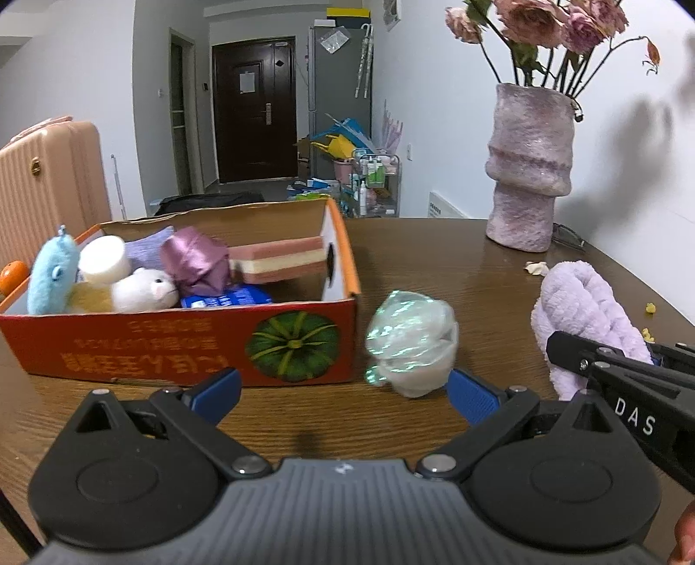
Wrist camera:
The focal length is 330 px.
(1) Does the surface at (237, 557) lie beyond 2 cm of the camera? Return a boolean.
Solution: True
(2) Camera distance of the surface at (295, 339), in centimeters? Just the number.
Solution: 19.5
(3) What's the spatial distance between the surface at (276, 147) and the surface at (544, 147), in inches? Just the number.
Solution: 180.6
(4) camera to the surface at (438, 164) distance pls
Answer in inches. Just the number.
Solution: 51.7
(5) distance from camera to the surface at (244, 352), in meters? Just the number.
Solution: 0.196
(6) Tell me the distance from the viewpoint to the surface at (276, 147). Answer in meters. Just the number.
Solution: 4.334
